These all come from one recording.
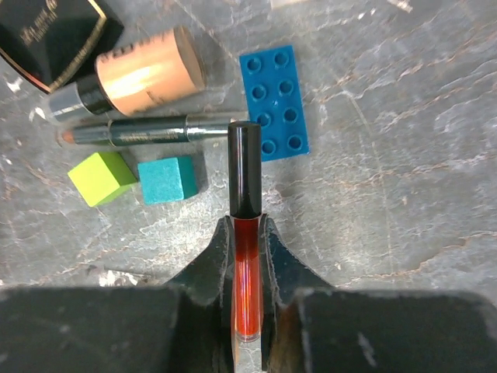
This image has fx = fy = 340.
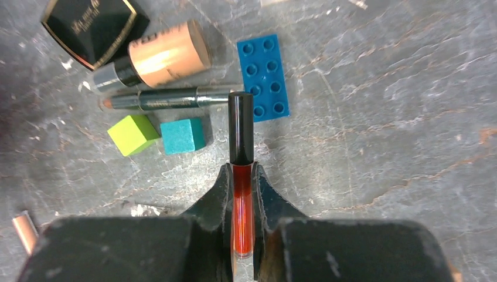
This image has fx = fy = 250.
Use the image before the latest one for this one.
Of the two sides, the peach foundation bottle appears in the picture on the left.
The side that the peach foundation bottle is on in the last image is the left.
